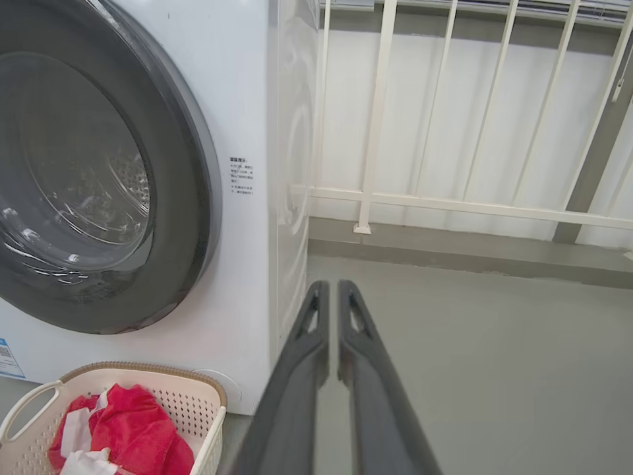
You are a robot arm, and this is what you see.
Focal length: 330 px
The big white front-loading washing machine near (231, 99) — depth? Round it.
0.4 meters

How far does the big white front-loading washing machine near (231, 99) sit from the low concrete kerb near (494, 260)? Round it.
1.2 meters

How distant is pixel (67, 113) from pixel (608, 280)? Round it.
1.8 meters

Between pixel (359, 49) and pixel (465, 251), what's the distance? Round it.
0.9 meters

Which of pixel (67, 113) and the low concrete kerb near (494, 260) is the camera farther from?
the low concrete kerb near (494, 260)

